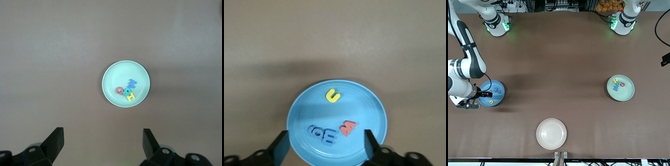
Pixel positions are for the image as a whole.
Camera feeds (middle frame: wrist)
What is the depth gap between the gripper fingertips and the blue plate @ [366, 103], along the approach direction only? [inches] That'd be 4.1 inches.
With respect to the gripper, is the blue plate @ [366, 103] located on the left or on the right? The answer is right.
fingertips to the red-pink letter @ [348, 127], forward component along the approach axis only? [inches] 4.2 inches in the pointing direction.
Say whether the red-pink letter @ [348, 127] is left of the gripper. No
How far forward, along the gripper's axis, is the yellow letter @ [329, 96] from the tips of the jaws? [inches] 3.9 inches ahead.
